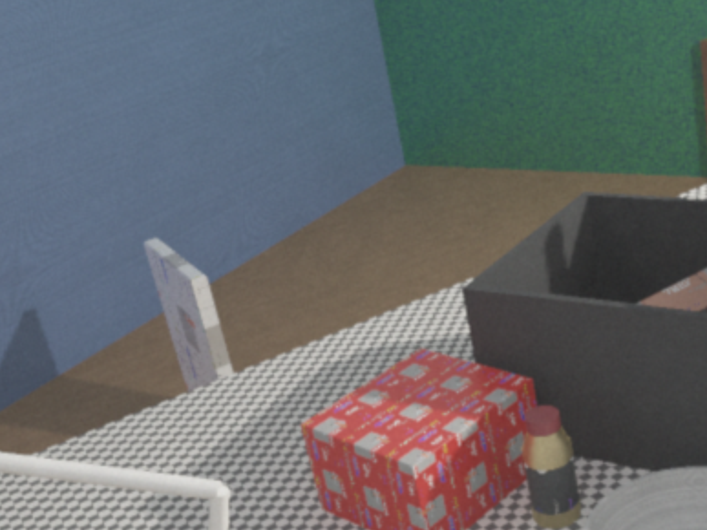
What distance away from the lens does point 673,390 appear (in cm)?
94.9

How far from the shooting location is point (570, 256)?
120.2 cm

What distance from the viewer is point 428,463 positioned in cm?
93.6

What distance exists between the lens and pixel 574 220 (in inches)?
47.28

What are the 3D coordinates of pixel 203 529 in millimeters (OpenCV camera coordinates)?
(-139, 251, 1082)

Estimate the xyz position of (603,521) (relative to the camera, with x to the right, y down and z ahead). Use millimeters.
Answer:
(205, 211, 889)

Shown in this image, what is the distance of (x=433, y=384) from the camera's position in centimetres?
104.6

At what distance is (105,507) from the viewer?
45.61 inches

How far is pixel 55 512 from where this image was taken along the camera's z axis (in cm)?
117.0

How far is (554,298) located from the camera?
99.1cm

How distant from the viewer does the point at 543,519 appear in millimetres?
959

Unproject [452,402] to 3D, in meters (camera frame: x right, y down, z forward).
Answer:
(0.090, 0.126, 1.007)
